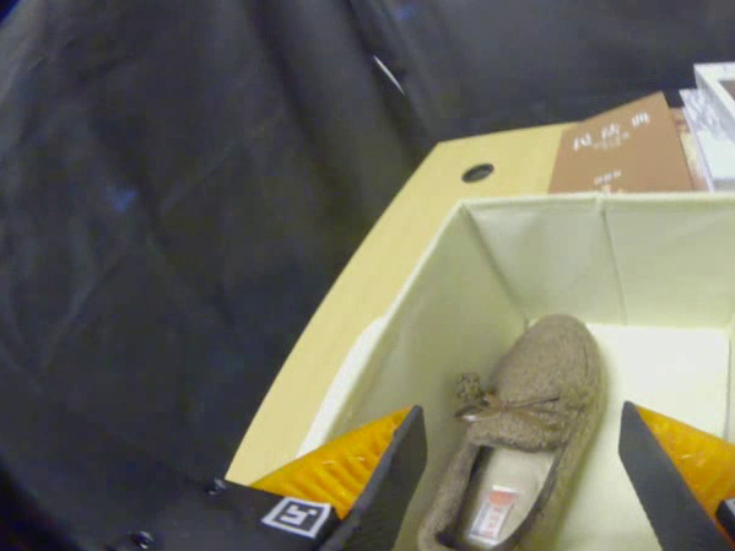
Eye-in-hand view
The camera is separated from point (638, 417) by 10.5 cm.
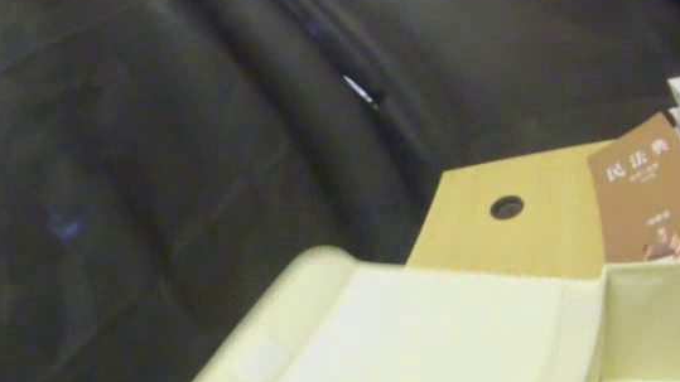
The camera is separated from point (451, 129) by 89.8 cm.
